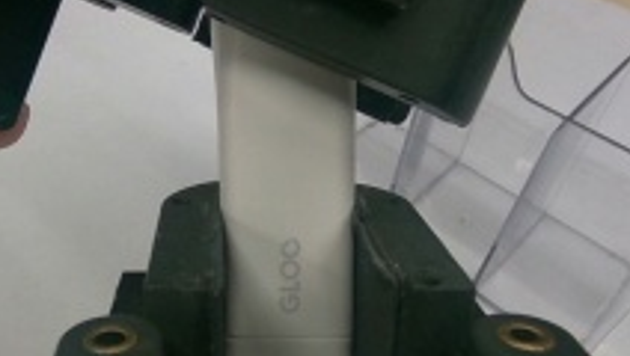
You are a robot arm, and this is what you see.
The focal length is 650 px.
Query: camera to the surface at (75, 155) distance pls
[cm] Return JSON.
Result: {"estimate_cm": 26.7}
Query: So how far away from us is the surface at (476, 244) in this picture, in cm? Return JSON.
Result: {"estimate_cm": 23.0}
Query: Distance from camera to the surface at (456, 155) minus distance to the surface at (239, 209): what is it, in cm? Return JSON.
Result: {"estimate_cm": 12.3}
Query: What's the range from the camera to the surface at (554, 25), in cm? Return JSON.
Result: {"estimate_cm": 23.6}
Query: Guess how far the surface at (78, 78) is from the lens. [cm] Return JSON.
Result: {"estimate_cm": 30.3}
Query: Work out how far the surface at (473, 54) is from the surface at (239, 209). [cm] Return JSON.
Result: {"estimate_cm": 3.8}
